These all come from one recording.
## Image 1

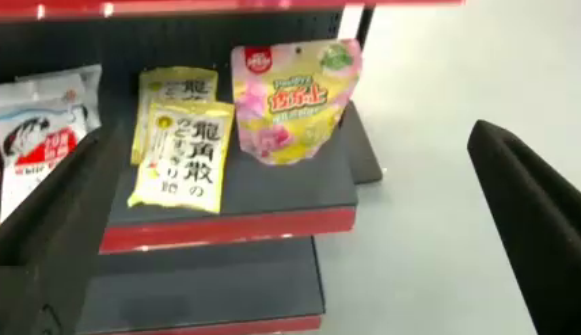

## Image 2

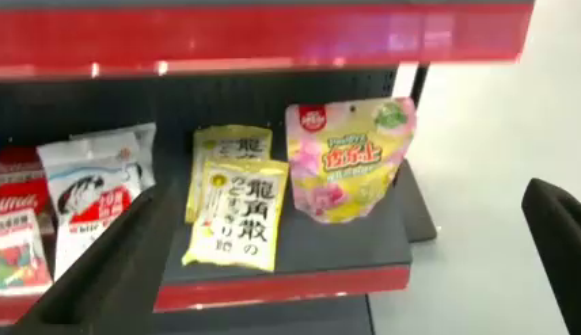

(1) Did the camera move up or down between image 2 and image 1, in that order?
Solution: down
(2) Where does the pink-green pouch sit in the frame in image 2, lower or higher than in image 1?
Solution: lower
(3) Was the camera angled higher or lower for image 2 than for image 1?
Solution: higher
